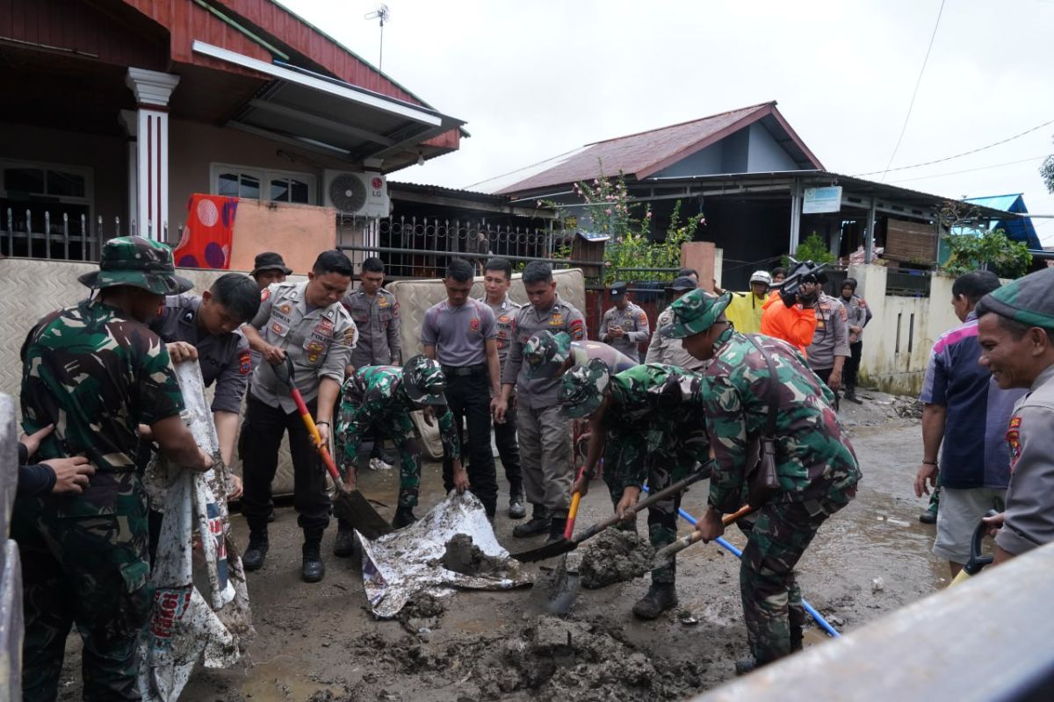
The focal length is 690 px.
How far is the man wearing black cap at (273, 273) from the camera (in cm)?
528.1
